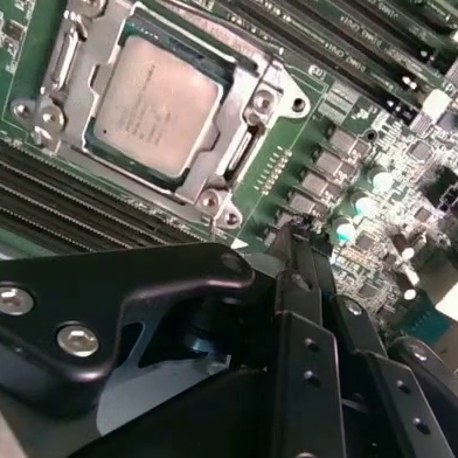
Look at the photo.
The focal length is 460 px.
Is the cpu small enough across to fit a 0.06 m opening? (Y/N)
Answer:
Y
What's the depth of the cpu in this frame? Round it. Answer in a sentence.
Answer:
The camera is separated from the cpu by 0.17 m.
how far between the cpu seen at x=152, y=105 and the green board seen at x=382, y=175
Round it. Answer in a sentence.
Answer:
The cpu and the green board sit about 0.09 m from each other.
